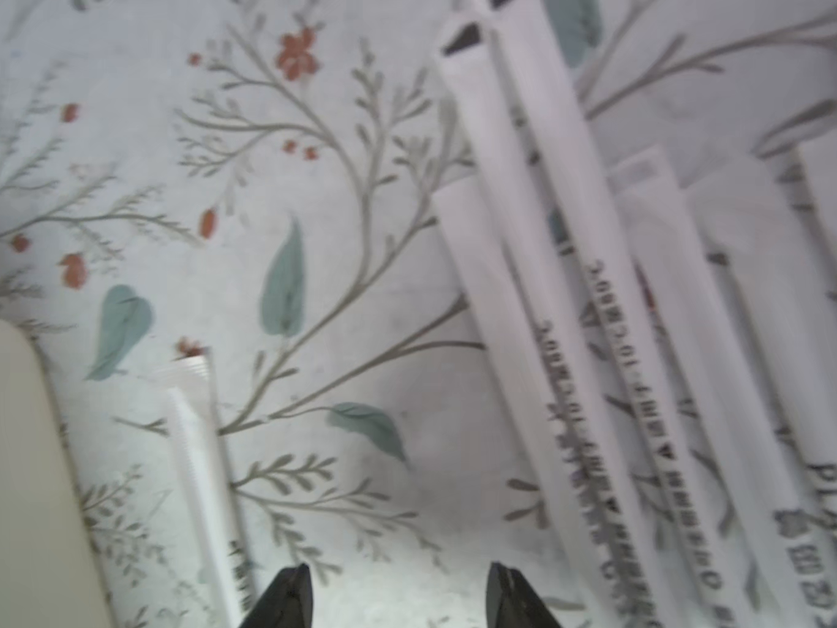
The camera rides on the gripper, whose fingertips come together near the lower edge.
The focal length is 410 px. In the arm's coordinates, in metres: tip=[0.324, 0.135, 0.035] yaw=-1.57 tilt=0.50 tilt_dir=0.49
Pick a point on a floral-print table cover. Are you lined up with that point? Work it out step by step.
Floral-print table cover: at (155, 179)
Where the gripper would land: (417, 553)
Gap right in the picture: about -0.084 m
Gap up in the picture: about 0.102 m
Picture right, in the arm's axes = (cos(yaw), sin(yaw)) = (cos(-1.57), sin(-1.57)) = (0.001, -1.000)
Picture up, in the arm's axes = (-sin(yaw), cos(yaw)) = (1.000, 0.001)
Move = gap right * picture right + gap up * picture up = -0.084 * (0.001, -1.000) + 0.102 * (1.000, 0.001) = (0.102, 0.084) m
Target = tip + move = (0.324, 0.135) + (0.102, 0.084) = (0.426, 0.219) m
Distance to move = sqrt(0.102^2 + 0.084^2) = 0.132 m
Lined up (within 0.02 m)? 0.132 >= 0.02, so no
